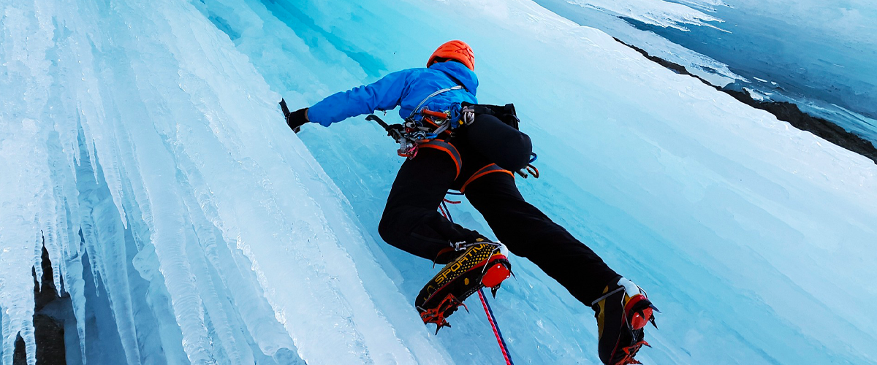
Operator: How long is the blue jacket seen at (x=400, y=93) physically?
Robot: Somewhere around 70 centimetres.
Operator: How long is the mountaineering boot seen at (x=463, y=280) physically?
Robot: Somewhere around 32 centimetres.
Operator: How long is the climbing harness seen at (x=444, y=128) physically?
Robot: Somewhere around 64 centimetres.
Operator: Estimate the distance between the camera and the black pants seen at (x=497, y=211).
Robot: 196 centimetres from the camera.
Operator: the climbing harness seen at (x=444, y=128) how wide
Robot: My estimate is 36 centimetres.
Operator: Grasp planning: width of the black pants seen at (x=497, y=211)?
Robot: It's about 51 centimetres across.
Operator: Say which is more distant from the camera: the mountaineering boot seen at (x=463, y=280) or the webbing strap seen at (x=430, y=96).
Robot: The webbing strap is the more distant one.
